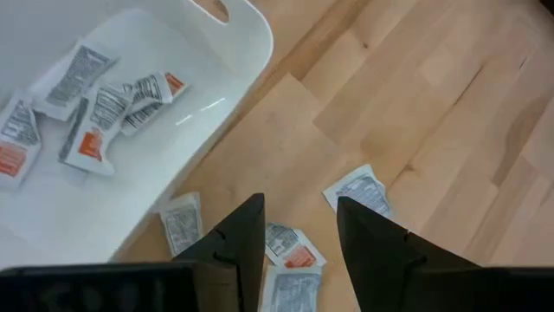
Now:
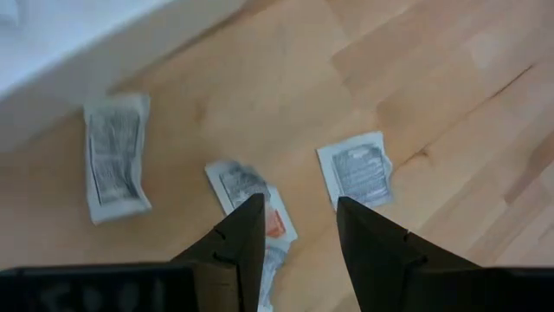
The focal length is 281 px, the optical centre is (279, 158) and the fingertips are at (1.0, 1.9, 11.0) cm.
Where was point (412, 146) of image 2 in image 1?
[397, 165]
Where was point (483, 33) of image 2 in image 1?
[433, 54]
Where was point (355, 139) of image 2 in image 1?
[349, 175]
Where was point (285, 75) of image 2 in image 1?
[282, 147]
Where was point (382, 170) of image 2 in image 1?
[378, 192]
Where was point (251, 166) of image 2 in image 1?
[278, 220]
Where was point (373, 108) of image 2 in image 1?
[357, 147]
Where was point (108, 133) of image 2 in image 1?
[179, 225]
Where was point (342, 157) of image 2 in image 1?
[343, 191]
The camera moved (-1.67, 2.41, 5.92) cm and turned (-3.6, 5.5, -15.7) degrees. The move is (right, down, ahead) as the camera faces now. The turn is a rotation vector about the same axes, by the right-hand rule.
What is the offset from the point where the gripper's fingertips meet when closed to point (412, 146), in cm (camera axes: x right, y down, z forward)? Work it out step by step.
Same point in image 1: (397, 165)
Lens distortion: small
Without the rotation = (397, 165) rotated by (3.6, -5.5, 15.7) degrees = (363, 175)
Disparity in x = 363 − 412 = -49 px
Pixels from centre = 363 − 279 = 84 px
Depth = (focal length × move right − pixels from centre × move ahead) ÷ disparity = (281 × (-1.67) − 84 × 5.92) ÷ (-49) = (-469.27 − 497.28) ÷ (-49) = -966.55 ÷ (-49) = 19.7 cm
Right of the camera = (x − centre x) × depth ÷ focal length = (412 − 279) × 19.7 ÷ 281 = 9.3 cm
Down from the camera = (y − centre y) × depth ÷ focal length = (146 − 158) × 19.7 ÷ 281 = -0.8 cm
Offset = (right, down, depth) − fingertips = (9.3, -0.8, 19.7) − (1.0, 1.9, 11.0) = (8.3, -2.7, 8.7) cm
Between the fingers? no
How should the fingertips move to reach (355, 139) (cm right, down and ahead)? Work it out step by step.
Same point in image 1: (349, 175)
Lens distortion: small
Without the rotation = (349, 175) rotated by (3.6, -5.5, 15.7) degrees = (316, 172)
Disparity in x = 316 − 355 = -39 px
Pixels from centre = 316 − 279 = 37 px
Depth = (focal length × move right − pixels from centre × move ahead) ÷ disparity = (281 × (-1.67) − 37 × 5.92) ÷ (-39) = (-469.27 − 219.04) ÷ (-39) = -688.31 ÷ (-39) = 17.6 cm
Right of the camera = (x − centre x) × depth ÷ focal length = (355 − 279) × 17.6 ÷ 281 = 4.8 cm
Down from the camera = (y − centre y) × depth ÷ focal length = (139 − 158) × 17.6 ÷ 281 = -1.2 cm
Offset = (right, down, depth) − fingertips = (4.8, -1.2, 17.6) − (1.0, 1.9, 11.0) = (3.8, -3.1, 6.6) cm
Between the fingers? no
